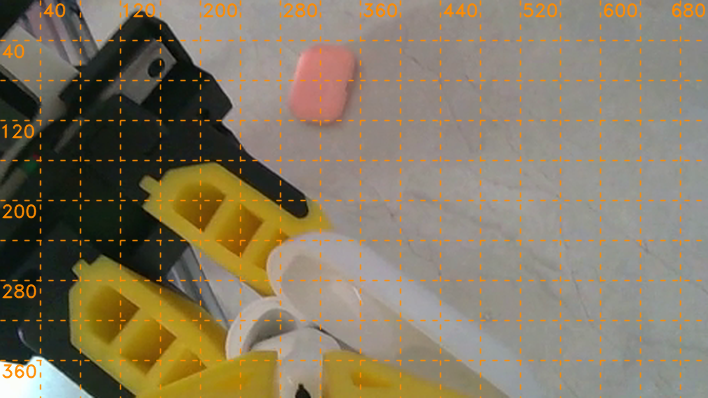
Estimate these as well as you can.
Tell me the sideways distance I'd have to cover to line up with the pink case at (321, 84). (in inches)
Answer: right by 0.8
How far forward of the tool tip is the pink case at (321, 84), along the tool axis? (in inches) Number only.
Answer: 13.2
